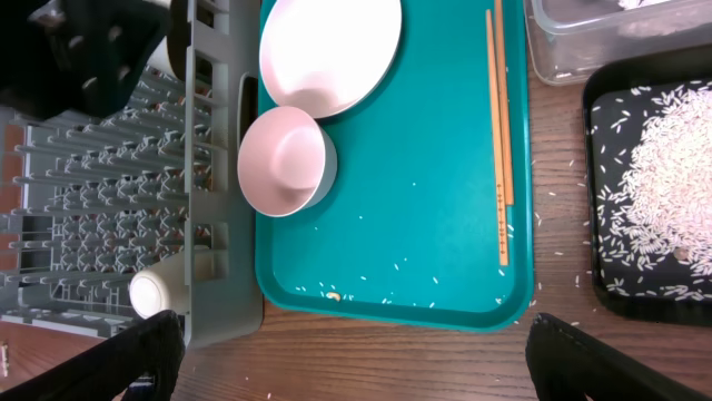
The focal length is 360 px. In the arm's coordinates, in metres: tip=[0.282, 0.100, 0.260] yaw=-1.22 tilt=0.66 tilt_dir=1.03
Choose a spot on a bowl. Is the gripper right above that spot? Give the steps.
Bowl: at (287, 152)
Going straight down, the gripper lands at: (479, 255)
Error right in the image ≈ -0.212 m
Error up in the image ≈ 0.113 m
Image right, in the arm's axes = (cos(yaw), sin(yaw)) = (cos(-1.22), sin(-1.22)) = (0.344, -0.939)
Image up, in the arm's axes = (-sin(yaw), cos(yaw)) = (0.939, 0.344)
Move = error right × image right + error up × image up = -0.212 × (0.344, -0.939) + 0.113 × (0.939, 0.344) = (0.033, 0.238) m
Goal = tip + move = (0.282, 0.100) + (0.033, 0.238) = (0.315, 0.338) m
Length of the move = √(0.033² + 0.238²) = 0.240 m
Lined up (within 0.02 m)? 0.240 ≥ 0.02, so no
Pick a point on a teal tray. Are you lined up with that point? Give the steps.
Teal tray: at (398, 230)
Going straight down, the gripper lands at: (479, 255)
Error right in the image ≈ -0.079 m
Error up in the image ≈ 0.023 m
Image right, in the arm's axes = (cos(yaw), sin(yaw)) = (cos(-1.22), sin(-1.22)) = (0.344, -0.939)
Image up, in the arm's axes = (-sin(yaw), cos(yaw)) = (0.939, 0.344)
Move = error right × image right + error up × image up = -0.079 × (0.344, -0.939) + 0.023 × (0.939, 0.344) = (-0.006, 0.082) m
Goal = tip + move = (0.282, 0.100) + (-0.006, 0.082) = (0.276, 0.182) m
Length of the move = √((-0.006)² + 0.082²) = 0.082 m
Lined up (within 0.02 m)? 0.082 ≥ 0.02, so no
